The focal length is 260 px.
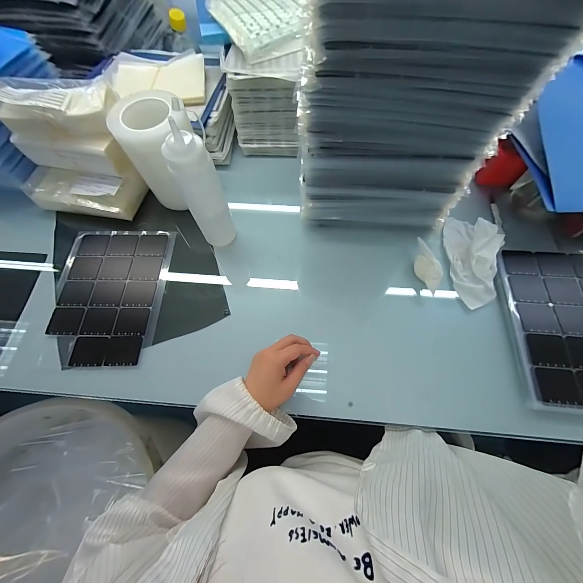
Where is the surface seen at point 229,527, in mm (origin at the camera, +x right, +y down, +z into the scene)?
(-56, 212, 232)

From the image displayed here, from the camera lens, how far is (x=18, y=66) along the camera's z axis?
1.533ft

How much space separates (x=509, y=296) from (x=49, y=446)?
3.520 feet

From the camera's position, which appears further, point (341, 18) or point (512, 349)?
point (512, 349)

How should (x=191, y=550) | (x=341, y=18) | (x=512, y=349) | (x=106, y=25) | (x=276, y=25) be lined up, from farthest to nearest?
(x=106, y=25) > (x=276, y=25) > (x=512, y=349) > (x=341, y=18) > (x=191, y=550)

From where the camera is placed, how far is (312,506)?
254 millimetres

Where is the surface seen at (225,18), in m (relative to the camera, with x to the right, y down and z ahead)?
(-0.121, -0.503, 0.475)

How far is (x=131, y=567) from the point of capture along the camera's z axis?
22.2 cm

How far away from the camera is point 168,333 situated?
45.1 cm

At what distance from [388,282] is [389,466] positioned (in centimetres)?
59.2

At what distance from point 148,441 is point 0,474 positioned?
1.253 ft

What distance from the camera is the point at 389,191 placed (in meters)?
0.46

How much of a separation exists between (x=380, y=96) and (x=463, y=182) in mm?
210

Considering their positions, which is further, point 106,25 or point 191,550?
point 106,25

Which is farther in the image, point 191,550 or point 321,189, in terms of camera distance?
point 321,189

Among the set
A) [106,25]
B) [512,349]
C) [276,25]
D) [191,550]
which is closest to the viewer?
[191,550]

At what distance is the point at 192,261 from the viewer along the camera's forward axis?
0.56 m

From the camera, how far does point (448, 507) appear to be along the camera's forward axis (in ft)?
0.73

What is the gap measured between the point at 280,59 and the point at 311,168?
0.25 m

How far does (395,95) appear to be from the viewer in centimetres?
33.0

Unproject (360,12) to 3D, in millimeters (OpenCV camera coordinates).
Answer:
(68, -277, 257)

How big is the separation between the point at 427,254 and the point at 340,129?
0.25m

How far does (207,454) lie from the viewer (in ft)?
1.10
